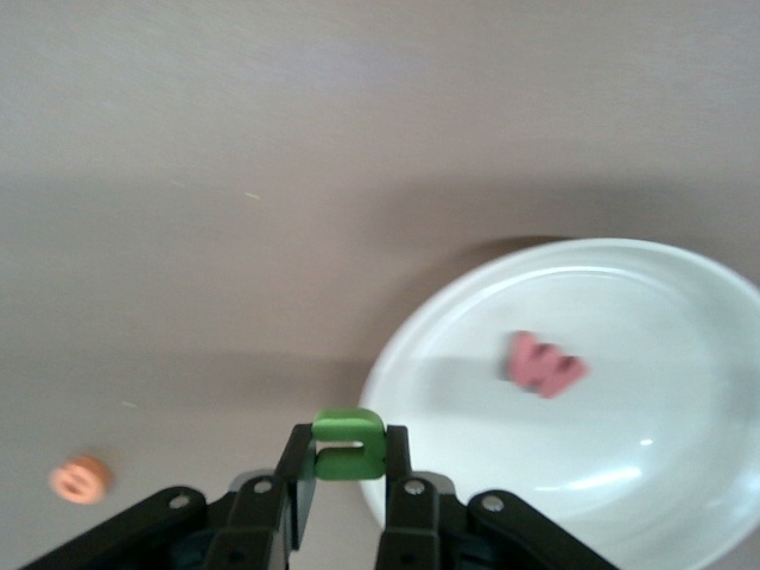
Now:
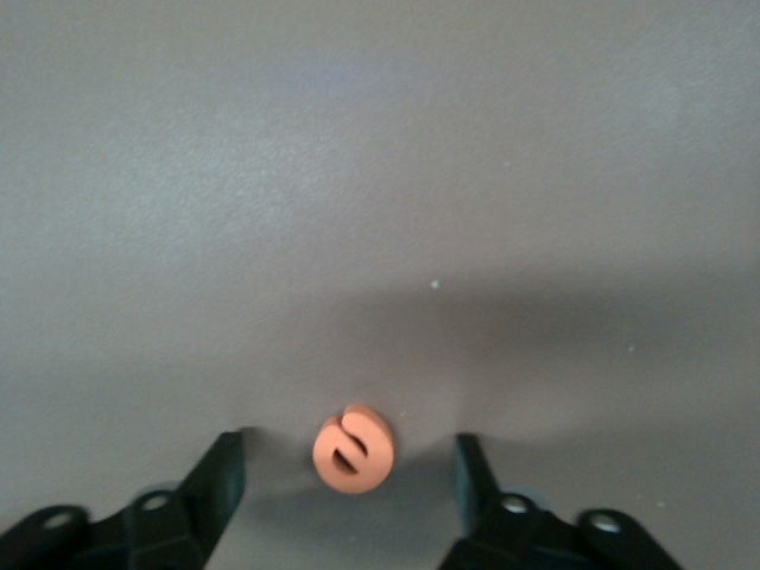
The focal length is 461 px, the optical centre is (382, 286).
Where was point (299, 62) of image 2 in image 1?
[39, 263]
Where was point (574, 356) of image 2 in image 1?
[209, 452]
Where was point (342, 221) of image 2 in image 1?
[71, 359]
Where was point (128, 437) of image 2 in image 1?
out of view
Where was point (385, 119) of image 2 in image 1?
[95, 307]
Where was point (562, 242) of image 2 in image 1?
[203, 394]
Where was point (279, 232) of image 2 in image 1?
[32, 358]
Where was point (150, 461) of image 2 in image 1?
out of view
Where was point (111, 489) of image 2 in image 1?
out of view
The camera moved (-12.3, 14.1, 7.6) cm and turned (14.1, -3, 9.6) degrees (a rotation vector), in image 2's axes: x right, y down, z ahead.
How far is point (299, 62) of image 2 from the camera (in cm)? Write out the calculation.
Same point in image 1: (39, 263)
Lens distortion: small
Without the rotation = (39, 263) rotated by (-14.1, 3, -9.6) degrees = (75, 432)
Disparity in y = 432 - 62 = 370 px
Pixels from centre = 432 - 286 = 146 px
Depth = (focal length * move down - pixels from centre * move ahead) / disparity = (461 * 14.1 - 146 * 7.6) / 370 = (6500.1 - 1109.6) / 370 = 5390.5 / 370 = 14.6 cm
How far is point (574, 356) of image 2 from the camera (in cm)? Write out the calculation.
Same point in image 1: (209, 452)
Lens distortion: small
Without the rotation = (209, 452) rotated by (-14.1, 3, -9.6) degrees = (258, 620)
Disparity in x = 258 - 574 = -316 px
Pixels from centre = 258 - 382 = -124 px
Depth = (focal length * move right - pixels from centre * move ahead) / disparity = (461 * (-12.3) - (-124) * 7.6) / (-316) = (-5670.3 - (-942.4)) / (-316) = -4727.9 / (-316) = 15.0 cm
